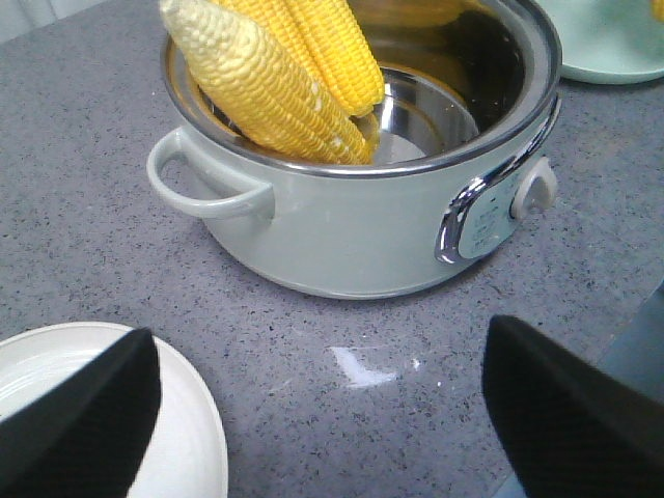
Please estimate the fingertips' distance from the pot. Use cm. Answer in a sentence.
The gap between the jaw tips and the pot is about 15.6 centimetres.
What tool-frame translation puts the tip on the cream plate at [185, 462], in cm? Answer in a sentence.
The end effector reaches the cream plate at [185, 462] with its fingertips after moving 7.2 centimetres left, 15.1 centimetres down and 11.3 centimetres forward.
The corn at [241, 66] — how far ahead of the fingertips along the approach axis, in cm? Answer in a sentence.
The gripper's remaining advance to be level with the corn at [241, 66] is 12.8 centimetres.
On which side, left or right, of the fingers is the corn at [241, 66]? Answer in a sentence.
With the gripper as reference, the corn at [241, 66] sits to the left.
